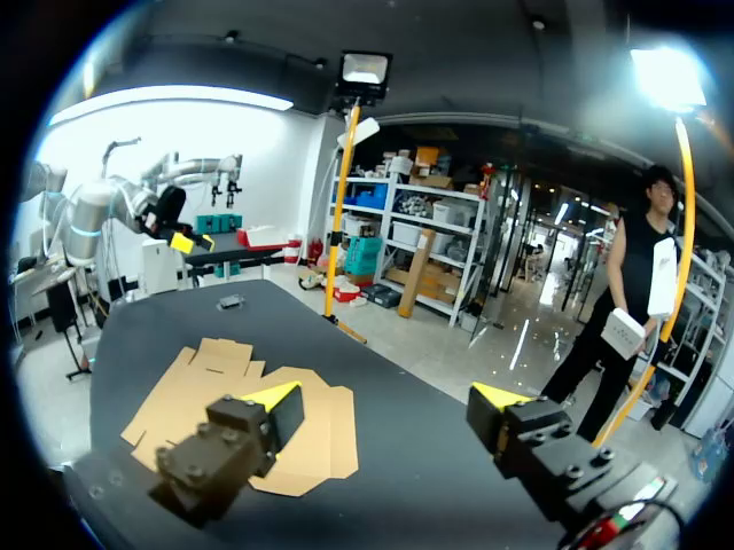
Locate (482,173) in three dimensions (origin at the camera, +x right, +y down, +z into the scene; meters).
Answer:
(1.010, -1.242, 2.095)

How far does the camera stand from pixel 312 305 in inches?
98.01

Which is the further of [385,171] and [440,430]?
[385,171]

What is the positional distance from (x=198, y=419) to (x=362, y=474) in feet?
0.91

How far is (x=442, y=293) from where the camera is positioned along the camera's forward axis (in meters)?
2.70

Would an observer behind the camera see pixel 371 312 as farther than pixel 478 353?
Yes

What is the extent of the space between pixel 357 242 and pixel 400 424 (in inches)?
102.27

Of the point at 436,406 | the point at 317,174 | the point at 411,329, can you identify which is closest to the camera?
the point at 436,406

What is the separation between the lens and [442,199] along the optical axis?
265.4 centimetres

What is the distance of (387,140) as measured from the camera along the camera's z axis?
342.8 centimetres

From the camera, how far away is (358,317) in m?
2.41

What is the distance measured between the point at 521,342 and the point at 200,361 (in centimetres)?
294.9

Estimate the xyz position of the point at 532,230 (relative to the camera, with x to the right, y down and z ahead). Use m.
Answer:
(3.378, -1.443, 4.565)

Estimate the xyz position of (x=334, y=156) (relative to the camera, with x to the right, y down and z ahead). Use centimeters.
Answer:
(-78.2, -217.9, 328.5)

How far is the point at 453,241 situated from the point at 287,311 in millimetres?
2279

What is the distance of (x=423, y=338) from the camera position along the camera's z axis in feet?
7.39

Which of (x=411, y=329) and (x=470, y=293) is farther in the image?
(x=470, y=293)

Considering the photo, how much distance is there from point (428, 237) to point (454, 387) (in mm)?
1534

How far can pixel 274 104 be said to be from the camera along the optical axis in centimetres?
222.0

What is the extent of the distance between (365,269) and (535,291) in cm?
454.1

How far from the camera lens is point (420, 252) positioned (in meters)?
2.50

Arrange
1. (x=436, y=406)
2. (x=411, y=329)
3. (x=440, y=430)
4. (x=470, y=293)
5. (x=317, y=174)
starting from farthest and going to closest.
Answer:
(x=317, y=174), (x=470, y=293), (x=411, y=329), (x=436, y=406), (x=440, y=430)

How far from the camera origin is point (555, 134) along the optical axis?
1.89m
